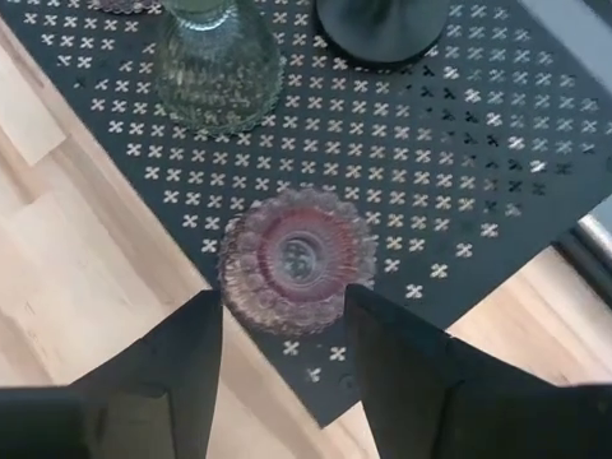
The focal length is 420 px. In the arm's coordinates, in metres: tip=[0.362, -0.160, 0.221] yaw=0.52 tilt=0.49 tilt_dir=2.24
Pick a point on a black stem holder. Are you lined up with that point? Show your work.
Black stem holder: pixel (379, 26)
Where the gripper would land: (283, 290)
Error right in the picture ~ 0.048 m
Error up in the picture ~ 0.133 m
Picture right, in the arm's axes = (cos(yaw), sin(yaw)) = (cos(0.52), sin(0.52)) = (0.868, 0.497)
Picture up, in the arm's axes = (-sin(yaw), cos(yaw)) = (-0.497, 0.868)
Move = error right * picture right + error up * picture up = 0.048 * (0.868, 0.497) + 0.133 * (-0.497, 0.868) = (-0.024, 0.139) m
New position = tip + move = (0.362, -0.160) + (-0.024, 0.139) = (0.338, -0.021) m
Length of the move = sqrt((-0.024)**2 + 0.139**2) = 0.141 m
Lined up (within 0.02 m)? 0.141 >= 0.02, so no
